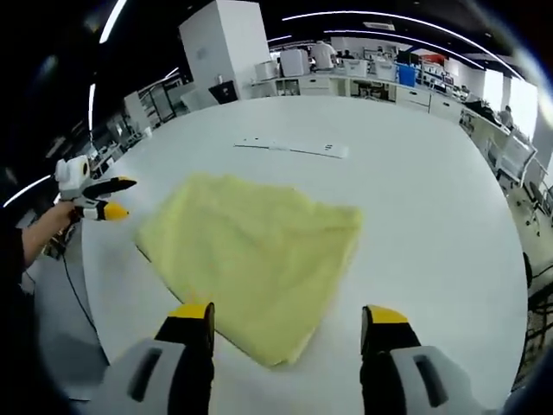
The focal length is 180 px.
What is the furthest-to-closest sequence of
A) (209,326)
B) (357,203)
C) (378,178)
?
(378,178) > (357,203) > (209,326)

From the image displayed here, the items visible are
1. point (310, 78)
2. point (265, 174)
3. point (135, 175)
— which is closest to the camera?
point (265, 174)

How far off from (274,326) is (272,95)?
3.126 meters

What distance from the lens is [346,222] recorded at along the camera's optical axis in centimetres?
22.0

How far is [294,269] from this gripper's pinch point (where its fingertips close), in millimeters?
67

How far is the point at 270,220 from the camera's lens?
0.806 feet

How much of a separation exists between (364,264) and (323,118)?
0.490 metres

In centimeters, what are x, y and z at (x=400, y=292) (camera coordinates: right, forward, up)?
(12.3, 15.6, -7.7)

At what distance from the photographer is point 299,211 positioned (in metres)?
0.249

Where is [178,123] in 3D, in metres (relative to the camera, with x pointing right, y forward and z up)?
(-0.792, 1.032, 0.724)

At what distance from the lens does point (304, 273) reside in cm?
18.9

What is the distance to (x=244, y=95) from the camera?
2182 mm

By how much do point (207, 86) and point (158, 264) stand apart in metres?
3.120

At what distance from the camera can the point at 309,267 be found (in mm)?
191

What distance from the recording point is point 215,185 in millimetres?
332

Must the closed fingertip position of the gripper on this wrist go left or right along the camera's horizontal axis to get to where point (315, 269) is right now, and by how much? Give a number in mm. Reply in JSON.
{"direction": "right", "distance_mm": 21}

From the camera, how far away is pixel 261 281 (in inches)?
7.60

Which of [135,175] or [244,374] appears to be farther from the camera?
[135,175]

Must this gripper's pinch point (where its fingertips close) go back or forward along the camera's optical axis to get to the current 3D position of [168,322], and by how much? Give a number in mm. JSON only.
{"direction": "back", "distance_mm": 57}

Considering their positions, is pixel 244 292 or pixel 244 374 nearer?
pixel 244 374

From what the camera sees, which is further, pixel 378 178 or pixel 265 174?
pixel 265 174

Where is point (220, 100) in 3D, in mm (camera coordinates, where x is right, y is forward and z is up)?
(-906, 2025, 1685)

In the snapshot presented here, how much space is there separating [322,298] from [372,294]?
2.11 inches

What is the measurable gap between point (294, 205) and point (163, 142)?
90.5 centimetres

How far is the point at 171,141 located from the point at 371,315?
958 mm

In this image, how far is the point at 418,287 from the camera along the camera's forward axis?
153 mm

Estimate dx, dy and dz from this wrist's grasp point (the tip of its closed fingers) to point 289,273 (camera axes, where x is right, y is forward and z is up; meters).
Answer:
(-0.006, 0.065, -0.002)
